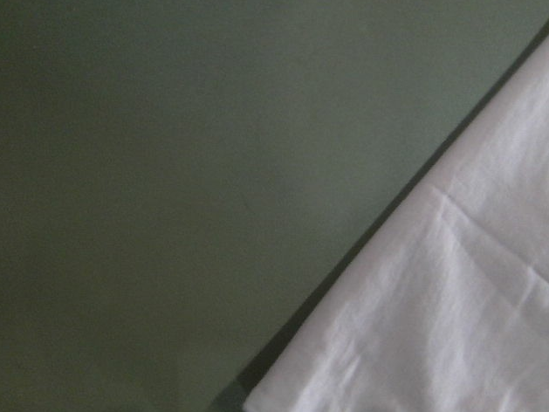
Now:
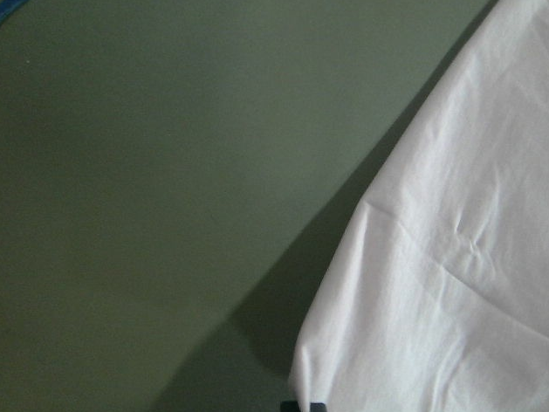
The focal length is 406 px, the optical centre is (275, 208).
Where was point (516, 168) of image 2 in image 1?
out of view
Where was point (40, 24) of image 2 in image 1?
out of view
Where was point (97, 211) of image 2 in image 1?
[111, 172]
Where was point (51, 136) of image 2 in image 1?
[61, 77]
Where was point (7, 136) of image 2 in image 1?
[8, 74]
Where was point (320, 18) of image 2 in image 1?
out of view
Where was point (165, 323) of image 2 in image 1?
[186, 314]
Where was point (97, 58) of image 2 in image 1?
out of view
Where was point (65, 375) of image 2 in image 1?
[62, 370]
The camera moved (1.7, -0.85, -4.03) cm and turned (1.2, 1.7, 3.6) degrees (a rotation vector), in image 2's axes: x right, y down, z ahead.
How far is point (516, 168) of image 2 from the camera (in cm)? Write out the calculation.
Same point in image 1: out of view, so can't triangulate
Depth ≈ 23.3 cm
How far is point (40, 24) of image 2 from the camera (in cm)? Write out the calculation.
Same point in image 1: out of view, so can't triangulate
Depth ≈ 21.3 cm
